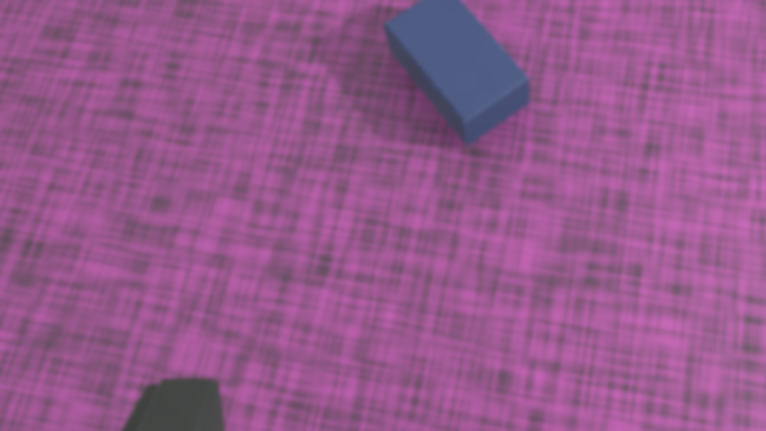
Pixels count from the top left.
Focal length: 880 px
the block located at x=457, y=64 distance along gripper axis (cm): 21.8
the spot at x=285, y=393 distance (gripper tips) (cm): 20.3
sideways offset of the block located at x=457, y=64 from fingertips (cm; use signs: + is right): -0.6
